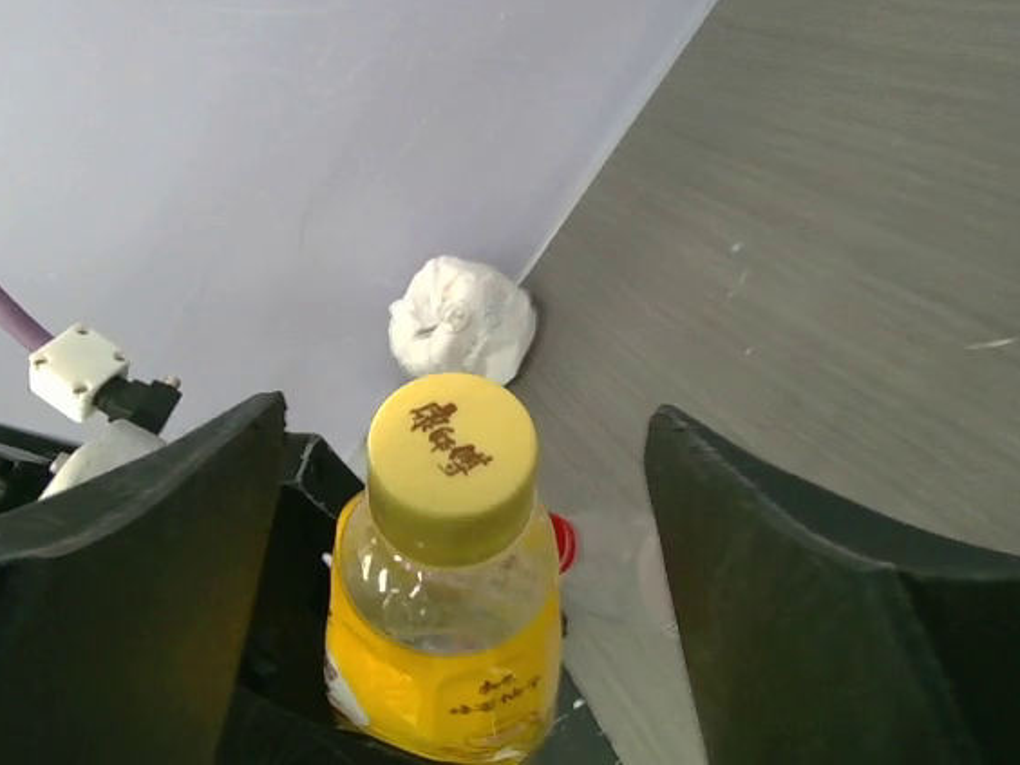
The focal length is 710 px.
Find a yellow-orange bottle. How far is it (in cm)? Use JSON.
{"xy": [445, 601], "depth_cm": 14.2}
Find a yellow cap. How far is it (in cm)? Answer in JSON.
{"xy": [454, 434], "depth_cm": 12.8}
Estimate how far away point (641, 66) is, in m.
0.806
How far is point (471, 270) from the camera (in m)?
0.713
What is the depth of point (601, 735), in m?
0.520
